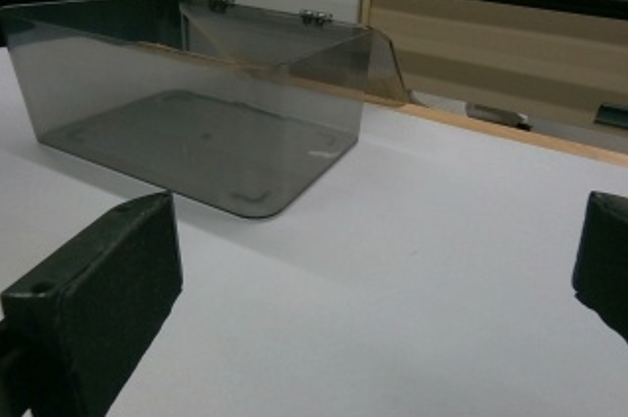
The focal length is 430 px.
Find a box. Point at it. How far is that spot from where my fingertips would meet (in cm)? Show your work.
Where the fingertips would meet: at (371, 213), depth ≈ 11.2 cm
Box: at (188, 93), depth ≈ 24.3 cm
Ahead = object depth - fingertip depth = 24.3 - 11.2 = 13.1 cm
Right of the fingertips ≈ -9.4 cm
Down from the fingertips ≈ -5.9 cm
Distance = √(ahead² + right² + down²) = √(13.1² + (-9.4)² + (-5.9)²) = 17.2 cm
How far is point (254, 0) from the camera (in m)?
1.63
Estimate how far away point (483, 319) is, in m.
0.21
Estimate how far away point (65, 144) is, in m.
0.32
